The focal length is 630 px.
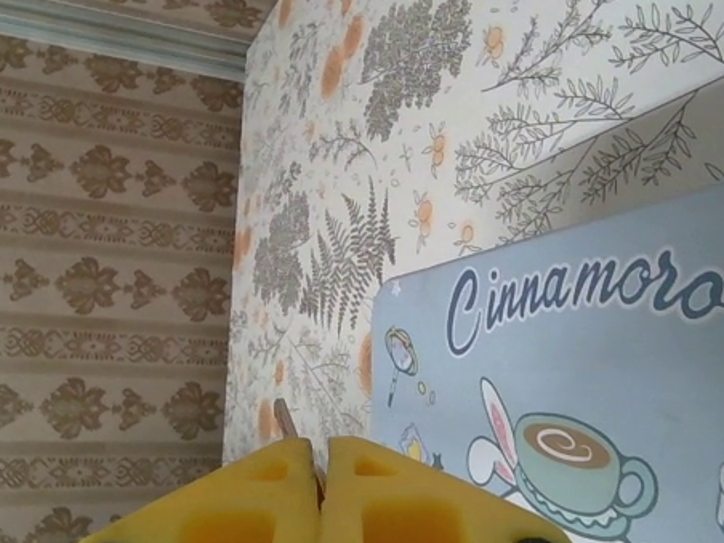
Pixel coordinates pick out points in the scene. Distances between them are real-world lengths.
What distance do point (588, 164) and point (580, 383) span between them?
0.422 ft

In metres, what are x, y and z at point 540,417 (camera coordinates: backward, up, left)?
(-0.144, -0.032, -0.039)

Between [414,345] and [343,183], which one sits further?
[343,183]

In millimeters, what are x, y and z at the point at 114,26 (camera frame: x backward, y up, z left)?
(-746, 309, 312)

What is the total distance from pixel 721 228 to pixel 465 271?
0.073 m

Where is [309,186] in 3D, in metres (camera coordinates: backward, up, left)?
(-0.508, 0.070, 0.043)

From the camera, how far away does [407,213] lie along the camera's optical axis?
1.180 ft

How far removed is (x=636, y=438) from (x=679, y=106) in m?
0.129

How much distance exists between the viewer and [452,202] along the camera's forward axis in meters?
0.320

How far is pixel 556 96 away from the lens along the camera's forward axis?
0.256 metres

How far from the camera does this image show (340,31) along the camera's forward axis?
478 mm

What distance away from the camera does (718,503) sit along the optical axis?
107 mm

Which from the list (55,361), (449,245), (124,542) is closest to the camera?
(124,542)

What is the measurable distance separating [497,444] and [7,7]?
79.1cm

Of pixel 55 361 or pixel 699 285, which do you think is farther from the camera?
pixel 55 361

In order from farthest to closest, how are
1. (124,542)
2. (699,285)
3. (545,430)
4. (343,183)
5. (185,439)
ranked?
(185,439)
(343,183)
(545,430)
(699,285)
(124,542)

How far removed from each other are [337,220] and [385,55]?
119mm

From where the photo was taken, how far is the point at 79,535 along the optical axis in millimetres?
689

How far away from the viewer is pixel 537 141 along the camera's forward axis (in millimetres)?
265

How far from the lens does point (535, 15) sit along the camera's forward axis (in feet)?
0.889

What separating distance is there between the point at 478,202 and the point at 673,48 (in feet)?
0.363

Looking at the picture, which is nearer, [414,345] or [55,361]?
[414,345]

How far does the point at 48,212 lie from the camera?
2.342ft
